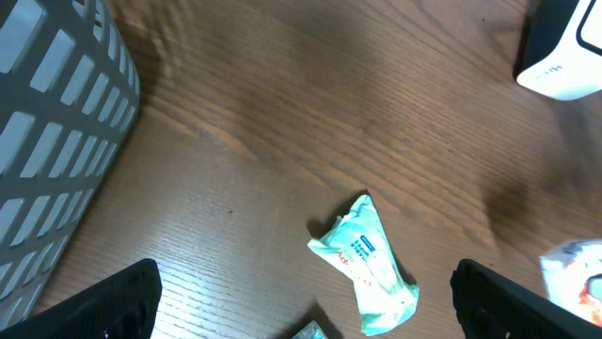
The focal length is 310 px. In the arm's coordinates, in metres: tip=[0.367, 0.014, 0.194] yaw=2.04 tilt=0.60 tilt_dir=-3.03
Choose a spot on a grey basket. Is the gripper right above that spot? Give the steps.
Grey basket: at (70, 83)
Going straight down, the gripper lands at: (251, 224)
Gap right in the picture ~ -0.093 m
Gap up in the picture ~ 0.074 m
Picture right, in the arm's axes = (cos(yaw), sin(yaw)) = (cos(2.04), sin(2.04)) = (-0.452, 0.892)
Picture up, in the arm's axes = (-sin(yaw), cos(yaw)) = (-0.892, -0.452)
Move = gap right * picture right + gap up * picture up = -0.093 * (-0.452, 0.892) + 0.074 * (-0.892, -0.452) = (-0.024, -0.116) m
Goal = tip + move = (0.367, 0.014) + (-0.024, -0.116) = (0.343, -0.102) m
Length of the move = sqrt((-0.024)**2 + (-0.116)**2) = 0.118 m
Lined up (within 0.02 m)? 0.118 >= 0.02, so no
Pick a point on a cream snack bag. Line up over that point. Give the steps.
Cream snack bag: at (354, 248)
Going straight down, the gripper lands at: (251, 224)
Gap right in the picture ~ 0.089 m
Gap up in the picture ~ -0.019 m
Picture right, in the arm's axes = (cos(yaw), sin(yaw)) = (cos(2.04), sin(2.04)) = (-0.452, 0.892)
Picture up, in the arm's axes = (-sin(yaw), cos(yaw)) = (-0.892, -0.452)
Move = gap right * picture right + gap up * picture up = 0.089 * (-0.452, 0.892) + (-0.019) * (-0.892, -0.452) = (-0.023, 0.088) m
Goal = tip + move = (0.367, 0.014) + (-0.023, 0.088) = (0.344, 0.102) m
Length of the move = sqrt((-0.023)**2 + 0.088**2) = 0.091 m
Lined up before the move (within 0.02 m)? 0.091 >= 0.02, so no
